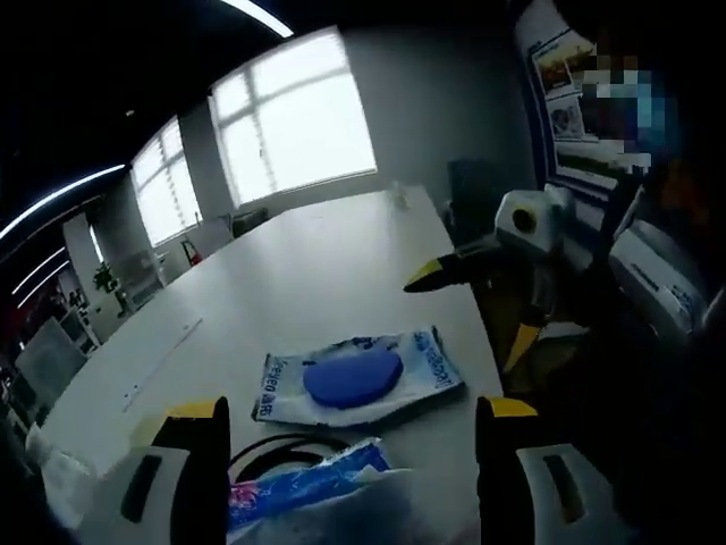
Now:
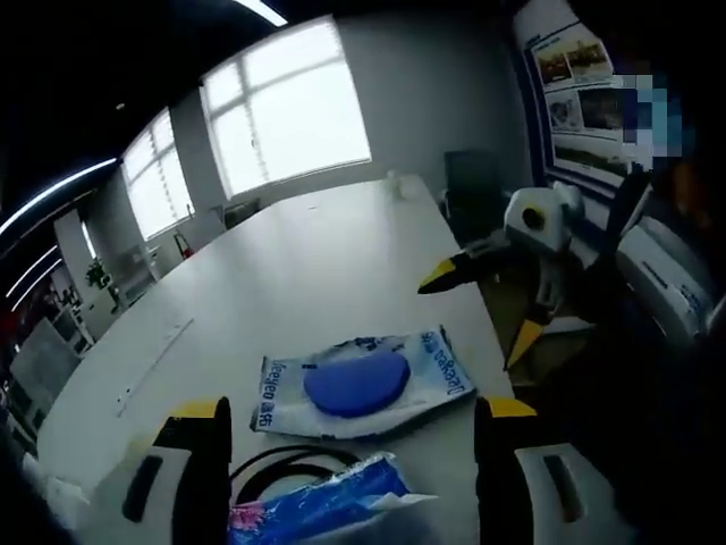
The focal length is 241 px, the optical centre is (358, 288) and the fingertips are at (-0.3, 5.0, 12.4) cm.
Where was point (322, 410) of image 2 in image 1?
[319, 401]
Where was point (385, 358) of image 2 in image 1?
[379, 355]
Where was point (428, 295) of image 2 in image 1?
[416, 295]
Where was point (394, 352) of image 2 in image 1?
[388, 350]
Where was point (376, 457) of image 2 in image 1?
[364, 442]
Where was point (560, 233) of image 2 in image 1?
[552, 234]
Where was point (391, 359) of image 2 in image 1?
[385, 356]
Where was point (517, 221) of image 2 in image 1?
[508, 223]
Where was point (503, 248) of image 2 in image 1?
[492, 249]
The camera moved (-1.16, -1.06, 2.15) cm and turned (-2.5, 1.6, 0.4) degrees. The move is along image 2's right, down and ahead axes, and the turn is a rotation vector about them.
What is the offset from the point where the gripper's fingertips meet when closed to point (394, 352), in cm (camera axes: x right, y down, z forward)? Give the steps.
In image 1: (388, 350)
Lens distortion: small
Corrected for the turn = (388, 350) rotated by (2.5, -1.6, -0.4) degrees = (381, 339)
Shift in x = 381 − 394 = -13 px
Pixels from centre = 381 − 358 = 23 px
Depth = (focal length × move right − pixels from centre × move ahead) ÷ shift = (241 × (-1.16) − 23 × 2.15) ÷ (-13) = (-279.56 − 49.45) ÷ (-13) = -329.01 ÷ (-13) = 25.3 cm
Right of the camera ≈ 3.9 cm
Down from the camera ≈ 7.0 cm
From the fingertips = (right, down, depth) − fingertips = (3.9, 7.0, 25.3) − (-0.3, 5.0, 12.4) = (4.2, 2.0, 12.9) cm
Would the fingertips close on that exact spot? no
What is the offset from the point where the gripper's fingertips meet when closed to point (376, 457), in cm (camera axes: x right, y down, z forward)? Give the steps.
In image 1: (364, 442)
Lens distortion: too large to triangulate
Depth ≈ 14.4 cm
Right of the camera ≈ 1.3 cm
Down from the camera ≈ 12.3 cm
From the fingertips = (right, down, depth) − fingertips = (1.3, 12.3, 14.4) − (-0.3, 5.0, 12.4) = (1.6, 7.3, 2.0) cm
Would the fingertips close on that exact spot? no
